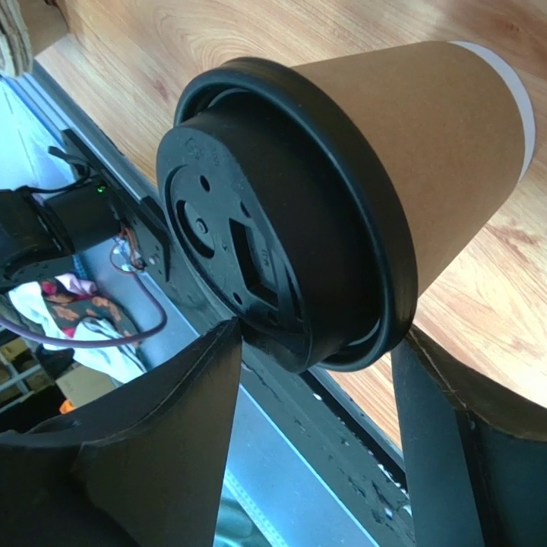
Q1. how far to the takeout coffee at 430,147 from the fingertips
(Unit: cm)
A1. about 6.3 centimetres

